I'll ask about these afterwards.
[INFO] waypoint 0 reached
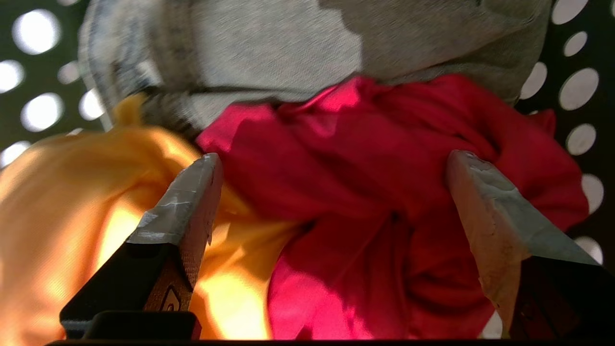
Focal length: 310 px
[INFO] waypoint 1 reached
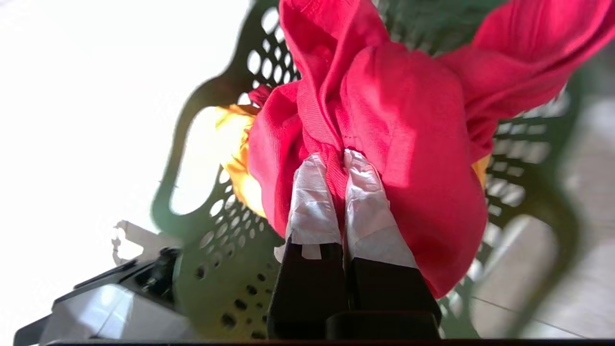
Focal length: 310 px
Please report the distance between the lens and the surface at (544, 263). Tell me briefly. Its depth is about 52.9 cm.
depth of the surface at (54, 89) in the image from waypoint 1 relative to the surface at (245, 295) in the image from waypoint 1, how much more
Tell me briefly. About 29.1 cm further away.
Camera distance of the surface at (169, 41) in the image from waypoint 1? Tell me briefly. It's about 59.7 cm away.
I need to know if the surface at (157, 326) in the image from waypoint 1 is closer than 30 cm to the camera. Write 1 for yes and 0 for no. 0
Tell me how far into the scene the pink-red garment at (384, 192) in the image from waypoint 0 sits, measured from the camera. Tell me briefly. Maybe 14.3 cm.
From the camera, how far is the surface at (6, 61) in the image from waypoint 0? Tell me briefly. About 18.9 cm from the camera.
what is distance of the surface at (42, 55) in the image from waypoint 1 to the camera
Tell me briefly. About 65.9 cm.
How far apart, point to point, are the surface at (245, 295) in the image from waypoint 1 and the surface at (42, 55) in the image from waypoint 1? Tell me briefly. I get 69.7 cm.
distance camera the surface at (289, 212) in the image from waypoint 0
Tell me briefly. I'd say 14.1 cm.
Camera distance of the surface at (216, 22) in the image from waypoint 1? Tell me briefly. 57.2 cm, roughly.
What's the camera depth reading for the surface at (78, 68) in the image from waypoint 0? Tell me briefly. Depth: 19.5 cm.
